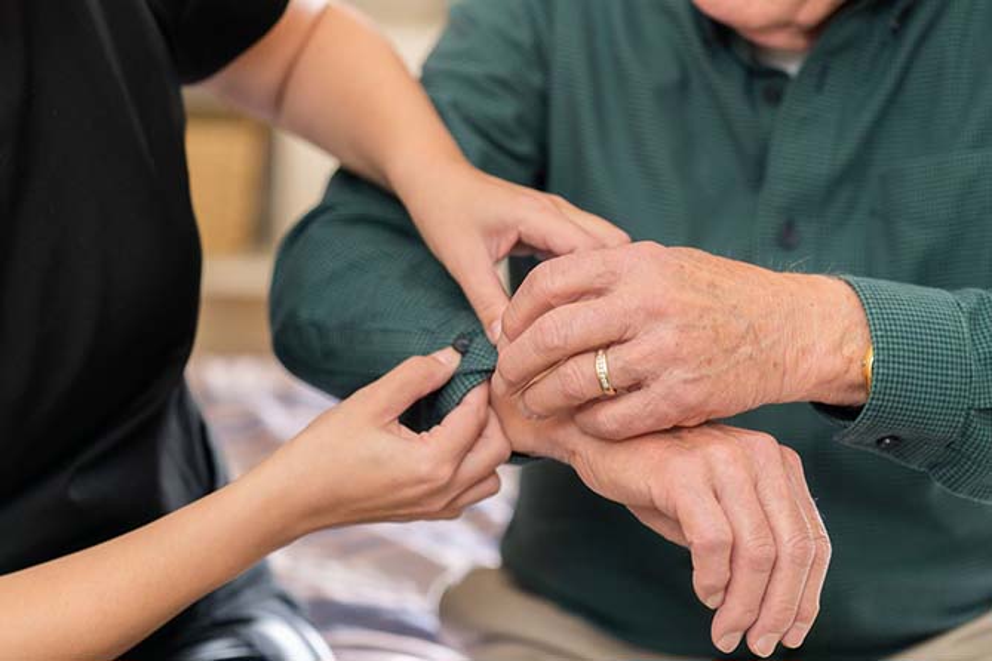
I'm trying to tell which is farther from the camera, the shirt sleeve cuff at (915, 383) or the spot at pixel (353, 237).
A: the spot at pixel (353, 237)
B: the shirt sleeve cuff at (915, 383)
Answer:
A: the spot at pixel (353, 237)
Say the depth of the spot at pixel (48, 360).
A: 110.6 cm
B: 59.9 cm
C: 204.0 cm
D: 376.4 cm
Answer:
A: 110.6 cm
What's the distance to the spot at pixel (866, 357) from the camera position?
A: 67.4 cm
B: 106.1 cm
Answer:
B: 106.1 cm
I want to know how far the spot at pixel (183, 562) is from the camera.
A: 182.2 cm
B: 105.9 cm
C: 61.6 cm
Answer:
B: 105.9 cm
Please determine how far apart the spot at pixel (183, 562) and the shirt sleeve cuff at (915, 383) are.
A: 39.2 cm
B: 17.9 cm
C: 85.8 cm
Answer:
A: 39.2 cm
